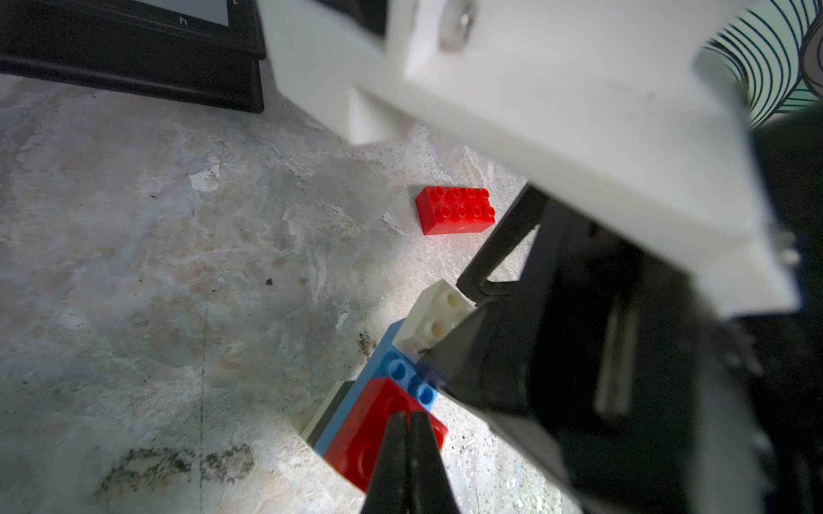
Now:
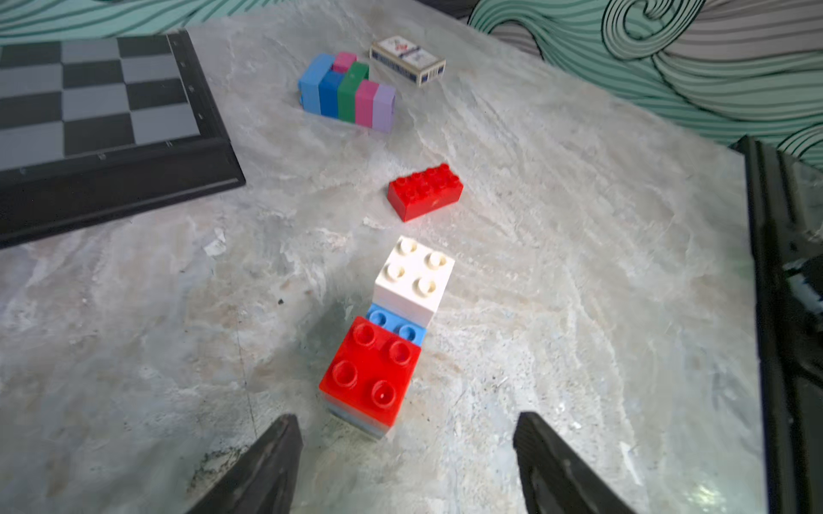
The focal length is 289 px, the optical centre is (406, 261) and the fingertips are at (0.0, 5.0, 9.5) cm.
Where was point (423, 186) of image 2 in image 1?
[459, 207]
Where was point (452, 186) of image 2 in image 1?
[485, 218]
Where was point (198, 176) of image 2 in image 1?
[206, 77]
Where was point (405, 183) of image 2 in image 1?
[442, 196]
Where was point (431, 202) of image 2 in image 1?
[459, 226]
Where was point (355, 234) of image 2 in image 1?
[371, 228]
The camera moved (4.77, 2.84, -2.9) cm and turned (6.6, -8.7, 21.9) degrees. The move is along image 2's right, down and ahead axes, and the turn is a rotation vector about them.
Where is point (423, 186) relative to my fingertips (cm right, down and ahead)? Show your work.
In image 1: (459, 207)
Lens distortion: small
With the camera's turn undone = (459, 207) rotated by (-6.6, 8.7, -21.9) degrees = (485, 214)
Parallax in x = 485 - 423 = 62 px
Pixels from centre = 485 - 406 = 79 px
Depth = (focal length × move right - pixels from centre × move ahead) / parallax = (289 × 4.77 - 79 × (-2.9)) / 62 = (1378.53 - (-229.1)) / 62 = 1607.63 / 62 = 25.9 cm
Right of the camera ≈ 1.6 cm
Down from the camera ≈ -6.4 cm
From the fingertips = (right, down, depth) - fingertips = (1.6, -6.4, 25.9) - (0.0, 5.0, 9.5) = (1.6, -11.4, 16.4) cm
Between the fingers? no
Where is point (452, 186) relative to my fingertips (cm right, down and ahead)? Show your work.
In image 1: (485, 218)
Lens distortion: small
With the camera's turn undone = (485, 218) rotated by (-6.6, 8.7, -21.9) degrees = (515, 214)
Parallax in x = 515 - 452 = 63 px
Pixels from centre = 515 - 406 = 109 px
Depth = (focal length × move right - pixels from centre × move ahead) / parallax = (289 × 4.77 - 109 × (-2.9)) / 63 = (1378.53 - (-316.1)) / 63 = 1694.63 / 63 = 26.9 cm
Right of the camera ≈ 4.3 cm
Down from the camera ≈ -6.6 cm
From the fingertips = (right, down, depth) - fingertips = (4.3, -6.6, 26.9) - (0.0, 5.0, 9.5) = (4.3, -11.6, 17.4) cm
Between the fingers? no
